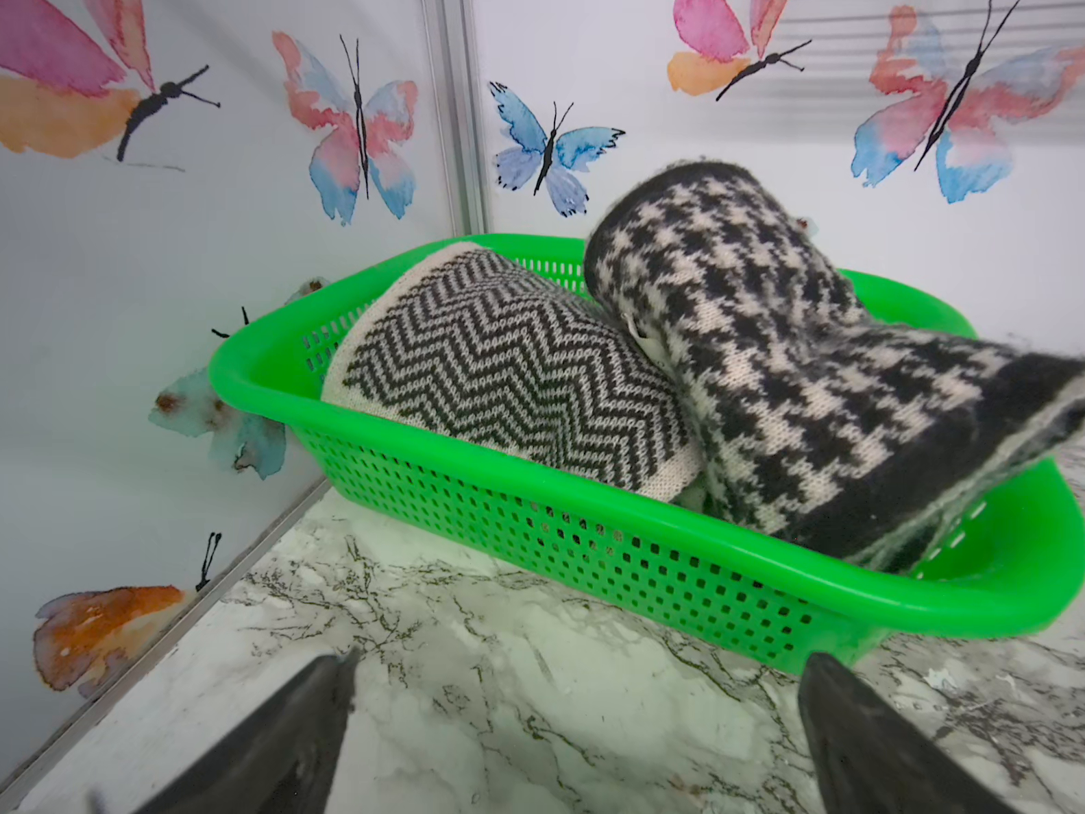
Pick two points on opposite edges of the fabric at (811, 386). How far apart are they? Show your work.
Actual span ≈ 19.7 cm
Opposite edges: (585, 263), (993, 486)
Span in pixels = sqrt((993 - 585)^2 + (486 - 263)^2) = 465 px
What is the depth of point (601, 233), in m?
0.257
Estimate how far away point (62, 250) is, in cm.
23.0
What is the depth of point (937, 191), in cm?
37.8
